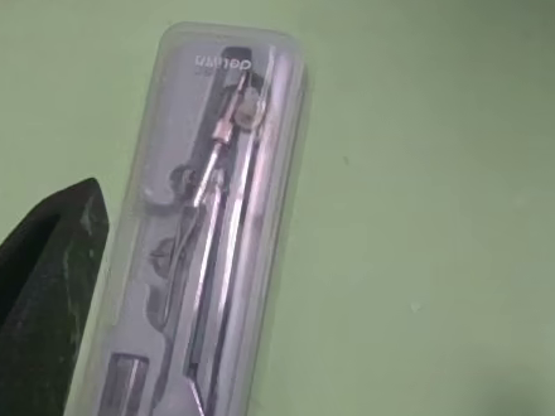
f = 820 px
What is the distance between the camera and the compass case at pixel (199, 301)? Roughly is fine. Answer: 186 mm
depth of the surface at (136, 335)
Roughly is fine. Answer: 187 mm
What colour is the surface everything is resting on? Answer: Light green
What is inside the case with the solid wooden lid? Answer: The case's lid is clear plastic, not wood, and a metal drawing compass is inside.
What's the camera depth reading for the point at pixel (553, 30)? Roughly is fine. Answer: 202 mm
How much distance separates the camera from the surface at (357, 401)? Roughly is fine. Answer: 184 mm
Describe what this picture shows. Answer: A drawing compass in a see-through case lies on a plain surface, with a dark pointed gripper finger at the left edge.
